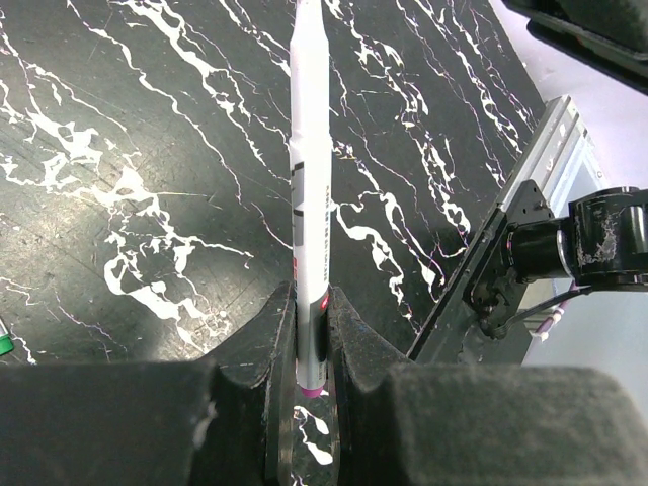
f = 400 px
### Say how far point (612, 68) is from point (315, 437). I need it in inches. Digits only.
10.5

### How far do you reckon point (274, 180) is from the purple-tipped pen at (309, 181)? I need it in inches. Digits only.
7.9

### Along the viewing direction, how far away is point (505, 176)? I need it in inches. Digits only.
18.0

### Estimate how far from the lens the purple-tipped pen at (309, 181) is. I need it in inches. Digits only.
3.7

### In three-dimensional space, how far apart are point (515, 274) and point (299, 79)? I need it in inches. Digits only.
16.0

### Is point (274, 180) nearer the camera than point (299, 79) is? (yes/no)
No

